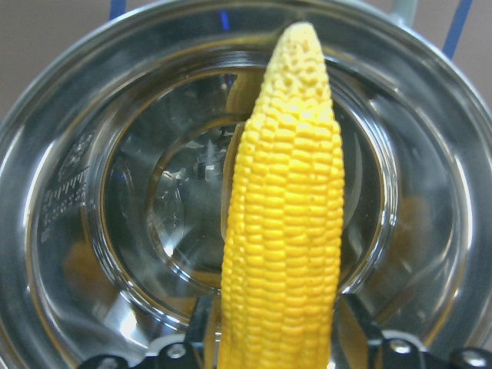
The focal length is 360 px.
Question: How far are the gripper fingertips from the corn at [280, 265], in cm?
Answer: 4.2 cm

